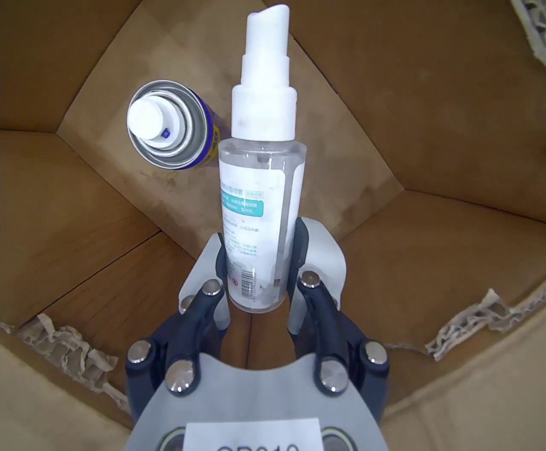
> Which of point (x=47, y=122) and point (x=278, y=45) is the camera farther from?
point (x=47, y=122)
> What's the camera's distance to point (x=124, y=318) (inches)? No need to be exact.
5
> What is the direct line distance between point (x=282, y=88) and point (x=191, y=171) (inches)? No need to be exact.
6
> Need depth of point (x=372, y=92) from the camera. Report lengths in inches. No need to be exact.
5
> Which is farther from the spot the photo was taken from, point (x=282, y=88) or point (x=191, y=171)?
point (x=191, y=171)
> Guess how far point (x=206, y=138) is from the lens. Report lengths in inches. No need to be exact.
5
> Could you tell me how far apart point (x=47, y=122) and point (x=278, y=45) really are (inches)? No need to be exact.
9
